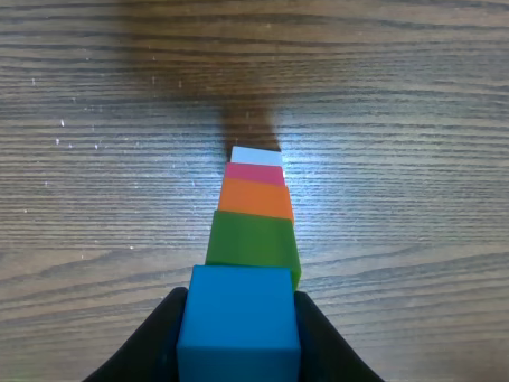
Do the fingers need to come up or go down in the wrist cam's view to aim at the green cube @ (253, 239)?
Up.
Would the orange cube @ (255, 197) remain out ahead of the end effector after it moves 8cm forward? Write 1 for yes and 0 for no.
0
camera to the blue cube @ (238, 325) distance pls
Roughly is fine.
8cm.
